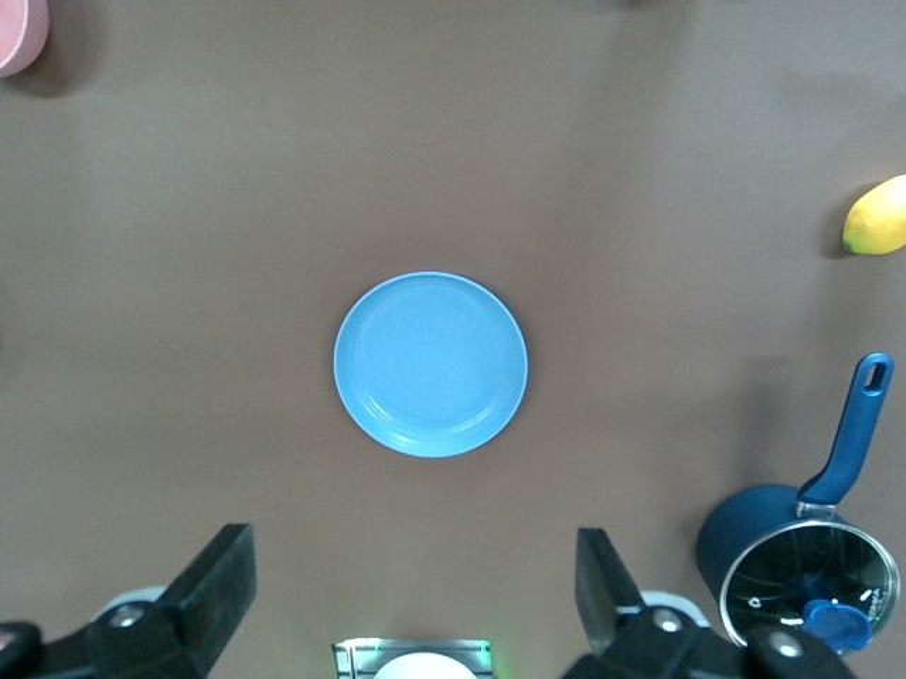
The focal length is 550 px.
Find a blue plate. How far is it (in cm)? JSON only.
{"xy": [429, 352], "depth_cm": 57.5}
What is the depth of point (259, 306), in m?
0.58
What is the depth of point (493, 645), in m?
0.67
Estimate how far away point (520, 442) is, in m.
0.60
